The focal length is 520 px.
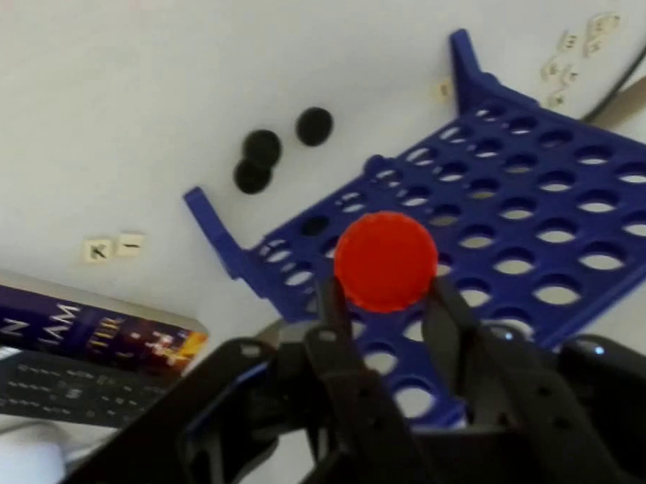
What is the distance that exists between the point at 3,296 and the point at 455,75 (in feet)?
1.334

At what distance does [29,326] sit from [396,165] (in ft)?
1.034

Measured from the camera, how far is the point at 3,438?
39.7cm

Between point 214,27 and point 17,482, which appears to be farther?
point 17,482

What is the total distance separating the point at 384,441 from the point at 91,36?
0.311m

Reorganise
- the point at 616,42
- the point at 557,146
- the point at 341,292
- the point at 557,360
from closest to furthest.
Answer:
1. the point at 557,360
2. the point at 341,292
3. the point at 557,146
4. the point at 616,42

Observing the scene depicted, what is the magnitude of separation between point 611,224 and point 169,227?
30.5cm

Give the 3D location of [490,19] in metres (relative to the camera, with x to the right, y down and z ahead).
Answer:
(0.147, -0.196, 0.474)

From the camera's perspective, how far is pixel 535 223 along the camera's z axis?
356 mm

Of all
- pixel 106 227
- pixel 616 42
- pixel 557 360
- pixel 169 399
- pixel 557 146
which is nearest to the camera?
pixel 169 399

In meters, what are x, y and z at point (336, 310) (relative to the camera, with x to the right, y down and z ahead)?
(0.004, 0.019, 0.143)

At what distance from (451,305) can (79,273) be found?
316 millimetres

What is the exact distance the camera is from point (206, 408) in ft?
0.321

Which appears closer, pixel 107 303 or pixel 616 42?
pixel 107 303

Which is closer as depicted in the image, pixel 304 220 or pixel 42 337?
pixel 42 337

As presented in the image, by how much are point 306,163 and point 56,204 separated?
0.196 m

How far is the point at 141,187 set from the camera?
14.66 inches

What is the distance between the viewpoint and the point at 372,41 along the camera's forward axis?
1.378 ft

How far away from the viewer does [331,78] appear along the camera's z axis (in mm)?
416

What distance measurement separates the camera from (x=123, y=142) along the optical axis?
0.350 meters

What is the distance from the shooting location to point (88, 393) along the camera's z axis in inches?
14.92

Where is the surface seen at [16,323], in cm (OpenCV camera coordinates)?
(-21.2, 5.6, 34.9)

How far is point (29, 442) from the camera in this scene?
40.6 centimetres
